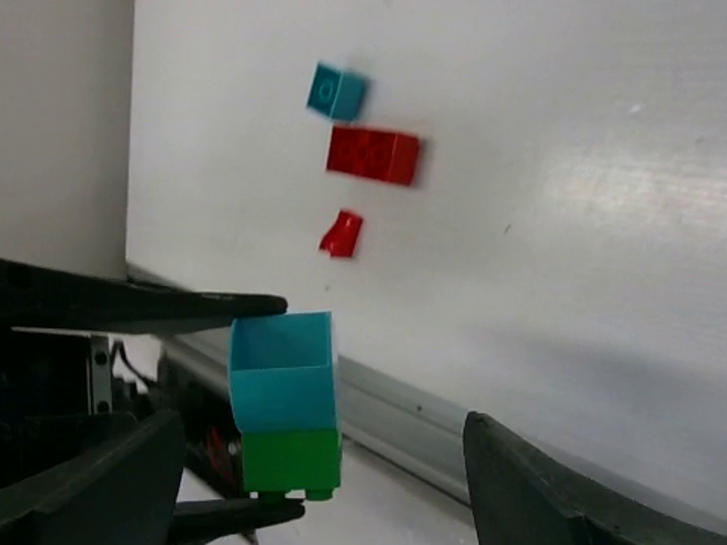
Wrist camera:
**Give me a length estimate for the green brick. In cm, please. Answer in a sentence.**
The actual length of the green brick is close to 3.0cm.

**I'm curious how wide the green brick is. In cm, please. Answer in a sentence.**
The width across the green brick works out to 1.9cm.

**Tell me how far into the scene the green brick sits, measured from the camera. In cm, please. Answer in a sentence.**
The green brick lies at roughly 18.7cm from the camera.

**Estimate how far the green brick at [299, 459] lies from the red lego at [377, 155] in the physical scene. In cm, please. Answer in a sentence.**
From the red lego at [377, 155] to the green brick at [299, 459] it is 24.6cm.

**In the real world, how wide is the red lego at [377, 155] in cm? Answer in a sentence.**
From the image, the width of the red lego at [377, 155] is estimated at 2.9cm.

